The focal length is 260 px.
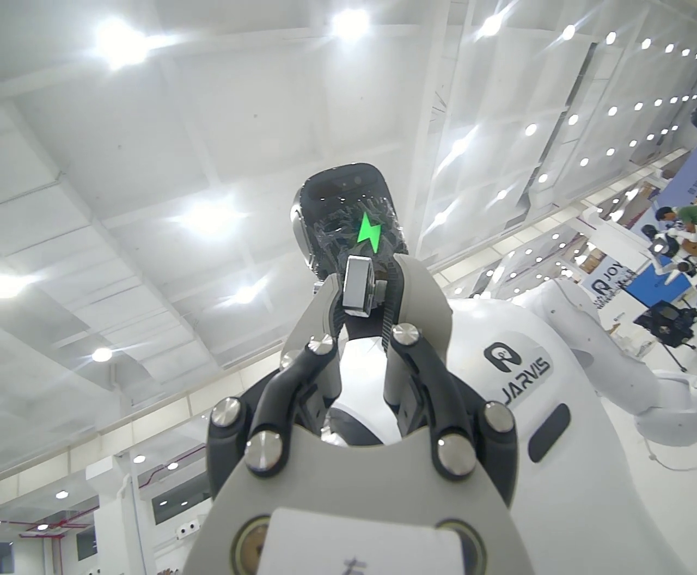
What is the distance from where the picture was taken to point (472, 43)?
9.214 ft

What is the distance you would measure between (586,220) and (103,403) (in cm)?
881.3

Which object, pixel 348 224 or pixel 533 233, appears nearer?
pixel 348 224

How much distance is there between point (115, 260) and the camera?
8.834 ft

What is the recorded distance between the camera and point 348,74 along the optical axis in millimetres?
2601

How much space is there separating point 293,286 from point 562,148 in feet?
16.961

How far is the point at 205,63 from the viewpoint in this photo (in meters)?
2.130

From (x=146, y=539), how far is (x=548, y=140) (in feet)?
28.466

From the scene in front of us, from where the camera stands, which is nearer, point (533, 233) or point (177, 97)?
point (177, 97)

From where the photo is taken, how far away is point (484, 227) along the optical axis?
17.148 ft

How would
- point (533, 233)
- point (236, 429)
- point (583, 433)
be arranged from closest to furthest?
point (236, 429), point (583, 433), point (533, 233)

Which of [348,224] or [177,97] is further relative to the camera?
[177,97]

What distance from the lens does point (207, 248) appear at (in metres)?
3.181

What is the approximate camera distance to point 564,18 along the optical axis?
292.6cm

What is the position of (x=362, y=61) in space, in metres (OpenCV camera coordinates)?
(0.050, -2.174, 2.565)

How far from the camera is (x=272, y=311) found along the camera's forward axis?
422.9cm

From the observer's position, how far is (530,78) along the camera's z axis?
335.8 cm

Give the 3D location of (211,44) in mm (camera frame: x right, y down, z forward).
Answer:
(-1254, -1965, 2056)

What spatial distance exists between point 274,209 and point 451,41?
106.99 inches

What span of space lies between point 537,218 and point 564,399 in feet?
21.162

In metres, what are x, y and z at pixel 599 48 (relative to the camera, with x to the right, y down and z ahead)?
(3.476, -3.279, 3.393)

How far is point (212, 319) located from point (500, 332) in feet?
14.152

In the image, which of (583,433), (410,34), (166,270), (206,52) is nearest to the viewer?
(583,433)
